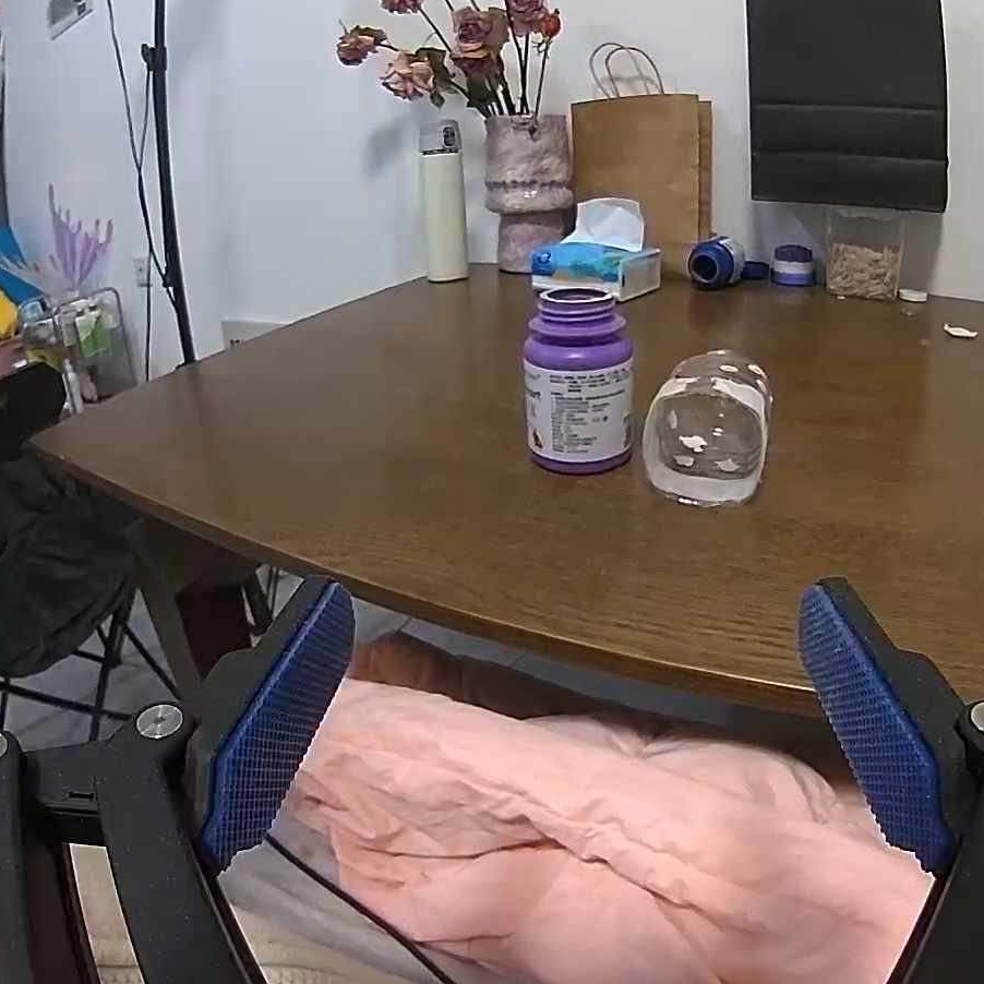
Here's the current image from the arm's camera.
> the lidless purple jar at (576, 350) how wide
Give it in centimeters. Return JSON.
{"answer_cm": 6.1}
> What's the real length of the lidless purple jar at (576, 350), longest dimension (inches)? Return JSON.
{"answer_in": 4.2}
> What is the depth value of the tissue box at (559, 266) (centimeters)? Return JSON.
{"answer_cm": 82.6}
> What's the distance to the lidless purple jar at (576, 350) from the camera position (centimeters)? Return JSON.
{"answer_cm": 36.8}
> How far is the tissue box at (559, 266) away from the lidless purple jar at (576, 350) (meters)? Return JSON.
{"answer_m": 0.479}
